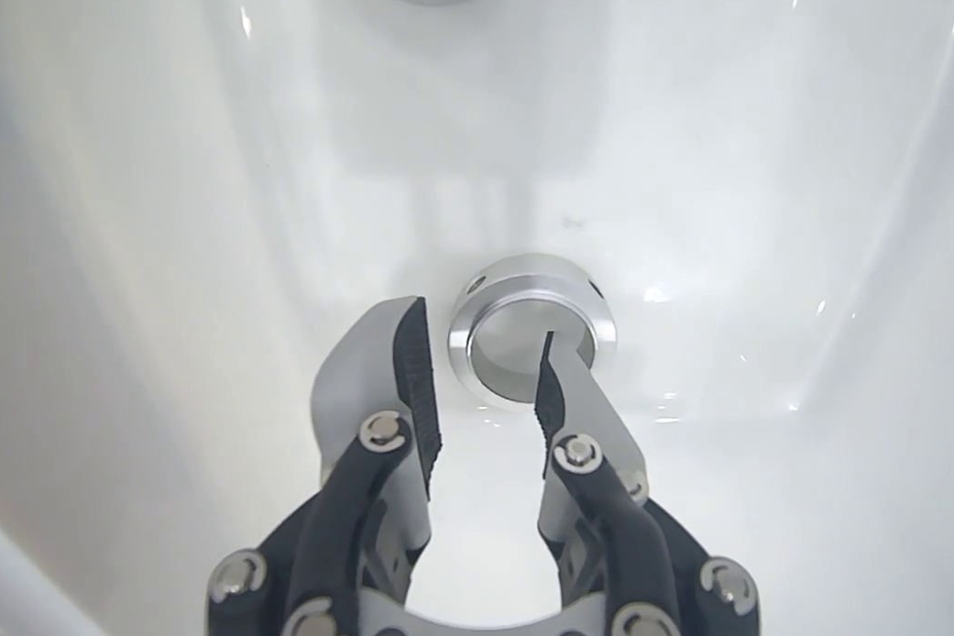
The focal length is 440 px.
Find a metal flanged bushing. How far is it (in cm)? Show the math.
Pixel: (526, 297)
Opposite edges: (452, 369), (597, 288)
Apparent size = sqrt((597 - 452)**2 + (369 - 288)**2) = 166 px
Actual size ~ 4.8 cm
Depth = focal length * actual size / apparent size = 440 * 4.8 / 166 = 12.7 cm
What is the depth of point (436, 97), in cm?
10.6
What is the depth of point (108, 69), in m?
0.104
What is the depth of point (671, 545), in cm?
7.7
